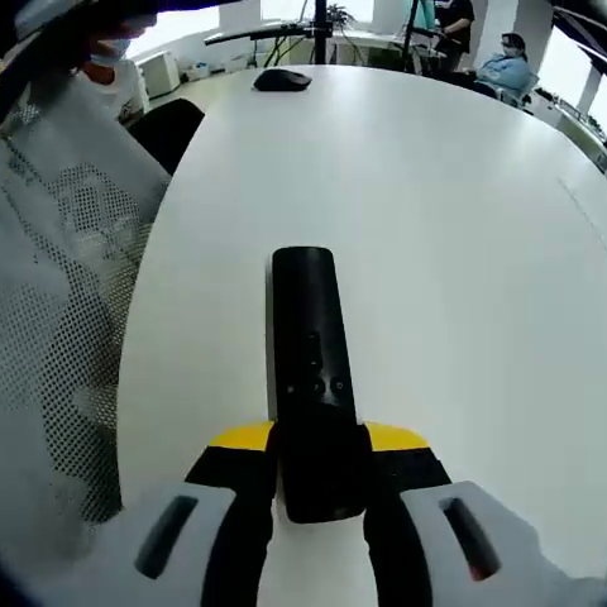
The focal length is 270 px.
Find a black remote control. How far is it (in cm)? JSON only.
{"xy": [325, 448], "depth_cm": 10.5}
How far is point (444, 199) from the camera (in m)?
0.210
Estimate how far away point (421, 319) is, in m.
0.155
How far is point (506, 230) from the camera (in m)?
0.197
